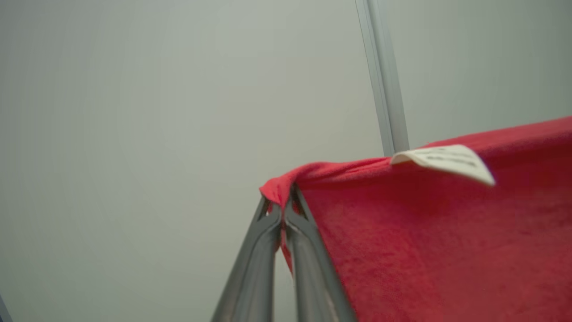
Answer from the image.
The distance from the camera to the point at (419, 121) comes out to 51.5 centimetres.
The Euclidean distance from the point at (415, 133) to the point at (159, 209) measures 61.2 centimetres.
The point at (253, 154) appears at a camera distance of 48.5 centimetres.
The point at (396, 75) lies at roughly 49.3 centimetres from the camera.
